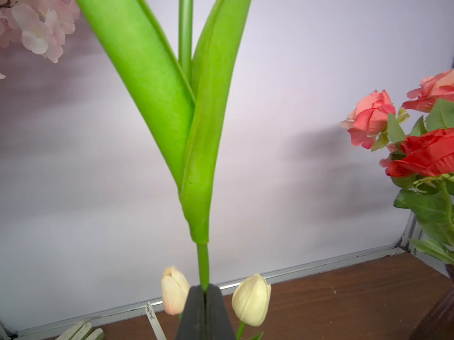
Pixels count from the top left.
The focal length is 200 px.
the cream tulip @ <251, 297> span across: 3 cm.
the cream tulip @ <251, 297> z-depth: 19 cm.
